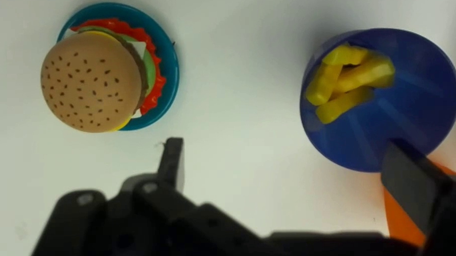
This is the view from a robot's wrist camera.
> 4 cm of clearance, enough for the toy burger?
No
> Depth estimate for the blue cup at pixel column 409, row 113, please. (Unit: centimetres) A rough figure will do.
22 cm
